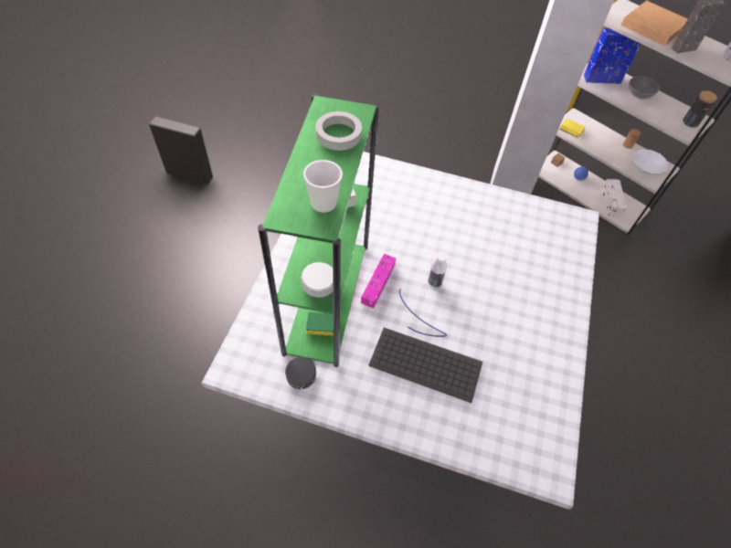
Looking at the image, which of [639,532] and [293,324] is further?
[639,532]

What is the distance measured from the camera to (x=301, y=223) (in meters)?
1.08

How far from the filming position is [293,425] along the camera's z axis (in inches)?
80.26

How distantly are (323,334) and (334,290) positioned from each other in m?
0.39

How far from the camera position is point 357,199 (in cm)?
149.1

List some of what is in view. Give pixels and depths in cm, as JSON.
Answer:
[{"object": "can", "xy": [317, 279], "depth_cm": 128.9}, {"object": "sponge", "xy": [320, 323], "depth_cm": 154.5}, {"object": "cup", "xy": [323, 177], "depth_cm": 109.0}]

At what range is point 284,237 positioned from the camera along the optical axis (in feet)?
5.79

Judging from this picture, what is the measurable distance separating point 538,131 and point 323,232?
1577 millimetres

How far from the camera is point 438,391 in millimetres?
1480

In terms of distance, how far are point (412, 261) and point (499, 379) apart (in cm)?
46.2

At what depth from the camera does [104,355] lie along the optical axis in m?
2.17

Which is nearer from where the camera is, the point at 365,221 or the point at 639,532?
the point at 365,221

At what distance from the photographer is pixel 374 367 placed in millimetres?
1507

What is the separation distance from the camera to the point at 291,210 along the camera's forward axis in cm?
109.4

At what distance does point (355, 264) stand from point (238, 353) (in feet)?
1.49

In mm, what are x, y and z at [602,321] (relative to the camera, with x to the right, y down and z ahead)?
(1045, 211, 2365)

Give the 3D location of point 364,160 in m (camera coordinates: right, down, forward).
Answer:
(-0.005, -0.422, 1.991)

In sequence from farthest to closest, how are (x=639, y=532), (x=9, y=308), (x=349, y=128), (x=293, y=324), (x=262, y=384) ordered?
1. (x=9, y=308)
2. (x=639, y=532)
3. (x=293, y=324)
4. (x=262, y=384)
5. (x=349, y=128)
